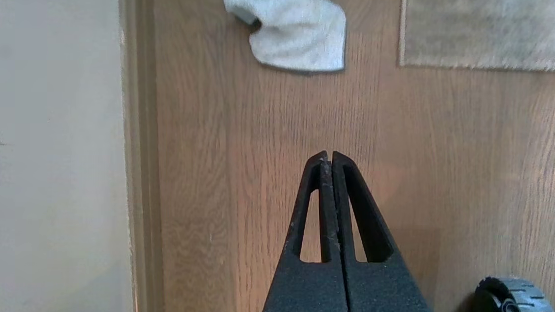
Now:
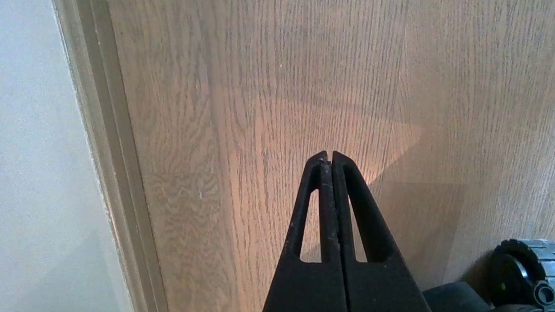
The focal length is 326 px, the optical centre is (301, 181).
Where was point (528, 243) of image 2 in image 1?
[500, 278]
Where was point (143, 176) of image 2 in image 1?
[162, 220]
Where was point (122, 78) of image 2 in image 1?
[157, 138]
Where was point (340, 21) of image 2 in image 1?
[329, 97]
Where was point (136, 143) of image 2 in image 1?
[160, 190]
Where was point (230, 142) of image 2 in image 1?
[239, 190]
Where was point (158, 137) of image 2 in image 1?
[180, 185]
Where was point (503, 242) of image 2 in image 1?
[481, 282]
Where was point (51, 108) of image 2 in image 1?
[107, 152]
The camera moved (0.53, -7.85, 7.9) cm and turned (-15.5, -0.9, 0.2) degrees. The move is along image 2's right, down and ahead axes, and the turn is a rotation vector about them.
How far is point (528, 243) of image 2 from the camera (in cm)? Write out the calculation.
In image 1: (500, 278)
Lens distortion: small
With the camera's turn undone = (500, 278) rotated by (15.5, 0.9, -0.2) degrees = (499, 187)
Parallax in y = 187 − 243 = -56 px
Pixels from centre = 187 − 181 = 6 px
Depth = (focal length × move down − pixels from centre × move ahead) / parallax = (326 × (-7.85) − 6 × 7.9) / (-56) = (-2559.1 − 47.4) / (-56) = -2606.5 / (-56) = 46.5 cm
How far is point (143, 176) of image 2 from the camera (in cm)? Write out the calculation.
In image 1: (162, 220)
Lens distortion: small
With the camera's turn undone = (162, 220) rotated by (15.5, 0.9, -0.2) degrees = (167, 132)
Parallax in y = 132 − 176 = -44 px
Pixels from centre = 132 − 181 = -49 px
Depth = (focal length × move down − pixels from centre × move ahead) / parallax = (326 × (-7.85) − (-49) × 7.9) / (-44) = (-2559.1 − (-387.1)) / (-44) = -2172 / (-44) = 49.4 cm
